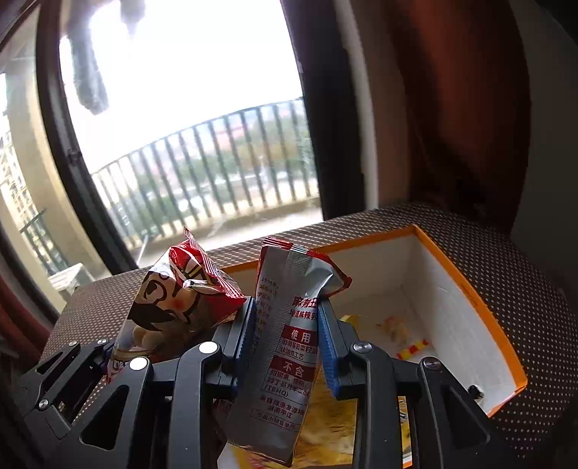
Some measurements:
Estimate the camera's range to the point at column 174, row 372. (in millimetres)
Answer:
About 65 mm.
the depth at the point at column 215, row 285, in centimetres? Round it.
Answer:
About 12 cm.
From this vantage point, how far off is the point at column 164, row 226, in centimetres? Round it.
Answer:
About 68 cm.
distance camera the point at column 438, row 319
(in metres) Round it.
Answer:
About 0.22 m.
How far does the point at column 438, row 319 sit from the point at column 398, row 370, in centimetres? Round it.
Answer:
About 21 cm.
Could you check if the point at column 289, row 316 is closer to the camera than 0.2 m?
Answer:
Yes.
